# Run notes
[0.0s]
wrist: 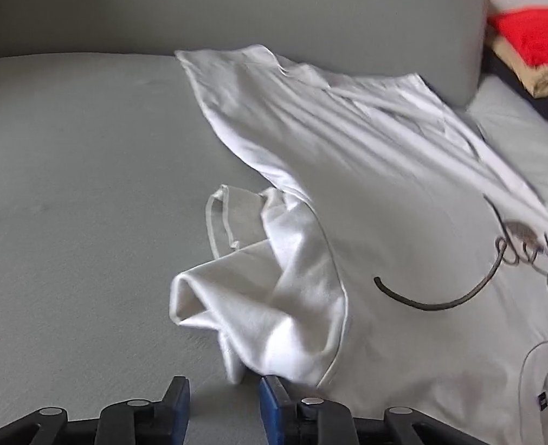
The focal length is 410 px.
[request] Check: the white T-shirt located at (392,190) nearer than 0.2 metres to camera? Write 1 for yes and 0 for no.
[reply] 0
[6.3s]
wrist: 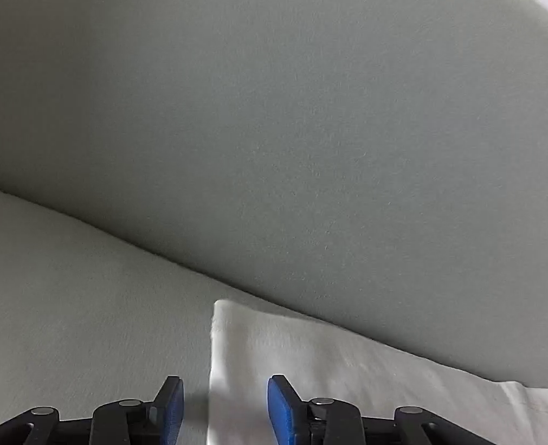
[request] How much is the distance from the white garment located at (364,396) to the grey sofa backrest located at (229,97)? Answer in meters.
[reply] 0.180
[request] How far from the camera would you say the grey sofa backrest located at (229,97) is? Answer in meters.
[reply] 0.232
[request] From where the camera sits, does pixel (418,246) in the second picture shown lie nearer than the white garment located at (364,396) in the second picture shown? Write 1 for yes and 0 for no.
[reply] 0
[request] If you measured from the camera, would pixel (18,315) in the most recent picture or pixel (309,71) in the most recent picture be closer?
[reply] pixel (18,315) in the most recent picture
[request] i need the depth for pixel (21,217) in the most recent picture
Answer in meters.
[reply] 0.221
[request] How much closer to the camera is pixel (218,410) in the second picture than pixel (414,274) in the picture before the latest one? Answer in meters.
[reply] 0.097
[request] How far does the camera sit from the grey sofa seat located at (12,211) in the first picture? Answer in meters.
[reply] 0.214
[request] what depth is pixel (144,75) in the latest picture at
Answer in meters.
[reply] 0.231
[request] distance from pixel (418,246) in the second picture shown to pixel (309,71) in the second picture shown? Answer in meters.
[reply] 0.125
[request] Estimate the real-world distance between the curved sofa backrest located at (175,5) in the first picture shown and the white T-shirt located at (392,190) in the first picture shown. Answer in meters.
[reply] 0.379
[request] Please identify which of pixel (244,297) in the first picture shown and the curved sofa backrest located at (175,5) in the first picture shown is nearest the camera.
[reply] pixel (244,297) in the first picture shown
